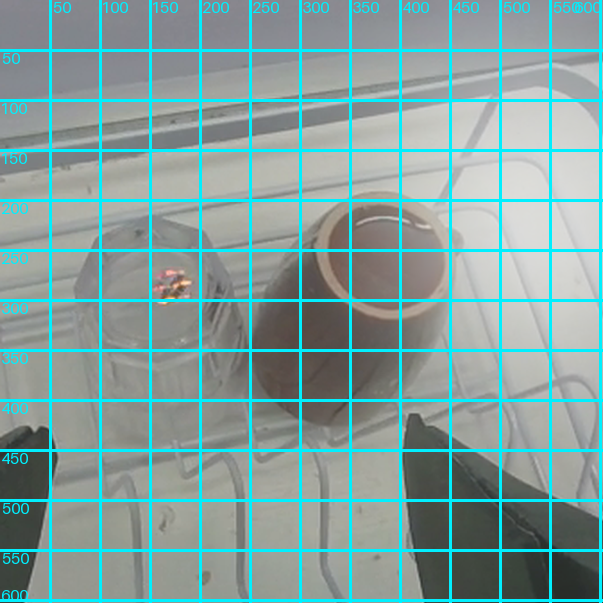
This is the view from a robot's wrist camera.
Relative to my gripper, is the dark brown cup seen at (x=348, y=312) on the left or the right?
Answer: From what I can see, right.
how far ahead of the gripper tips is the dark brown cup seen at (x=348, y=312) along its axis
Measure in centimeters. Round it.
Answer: Something like 6 centimetres.
